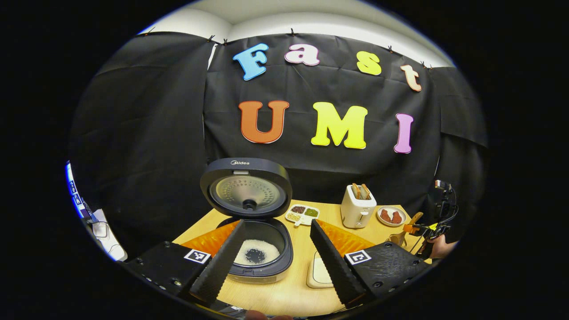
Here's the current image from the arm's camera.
Is the spot at (333,190) nearer to the point the photo was taken from than the spot at (258,259)?
no
Roughly how far is the spot at (363,171) from the spot at (266,96) in the actual scene, in m? Leave out the unit.
0.802
Work out how far the spot at (330,80) is from the camera's viewpoint. (in m) Leave out the unit.
0.696
For this image, determine the depth of the spot at (266,96). (in m) Leave out the unit.
0.781
does the spot at (363,171) exceed 2 m in distance from the camera
no
The spot at (374,126) closer than 0.5 m to the lens?
no
I want to know how far the spot at (330,80) is from the spot at (258,259). (in m) Leave out the unit.
1.037
If I'm looking through this camera, how far away is the spot at (188,226), in m? Leave out the unit.
0.757
